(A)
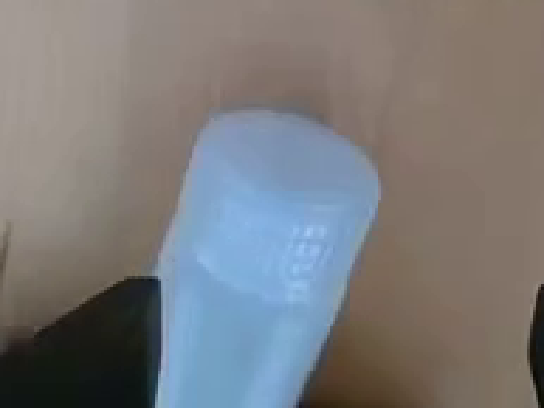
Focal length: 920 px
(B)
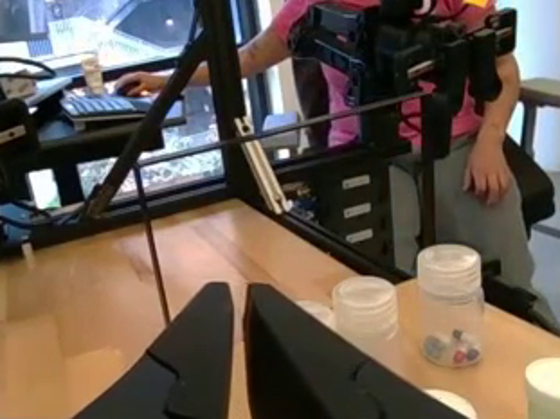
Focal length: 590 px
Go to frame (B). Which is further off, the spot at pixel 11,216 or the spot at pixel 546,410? spot at pixel 11,216
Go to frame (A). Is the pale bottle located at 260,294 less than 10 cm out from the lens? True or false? False.
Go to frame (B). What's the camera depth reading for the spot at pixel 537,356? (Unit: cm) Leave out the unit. 34.9
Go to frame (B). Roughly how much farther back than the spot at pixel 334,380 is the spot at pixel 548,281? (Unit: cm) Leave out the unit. 207.8
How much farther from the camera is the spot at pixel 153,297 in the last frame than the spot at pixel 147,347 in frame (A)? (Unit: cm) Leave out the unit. 47.3
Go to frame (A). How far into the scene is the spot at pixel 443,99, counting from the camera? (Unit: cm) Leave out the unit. 16.1
